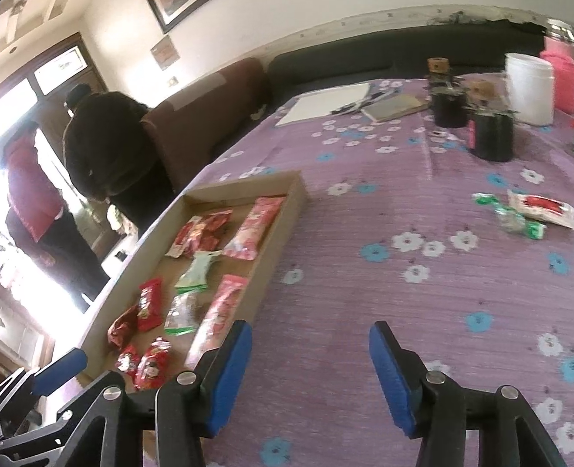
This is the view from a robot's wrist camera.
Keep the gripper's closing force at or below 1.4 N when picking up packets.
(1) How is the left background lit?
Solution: Brightly, with glare
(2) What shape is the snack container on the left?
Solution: Rectangular with rounded corners
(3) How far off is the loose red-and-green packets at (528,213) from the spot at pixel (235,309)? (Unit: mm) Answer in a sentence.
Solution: As the crow flies, the spot at pixel (235,309) to the loose red-and-green packets at (528,213) is 254 mm.
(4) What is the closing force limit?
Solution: 1.4 N
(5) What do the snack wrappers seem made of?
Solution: Thin, shiny plastic
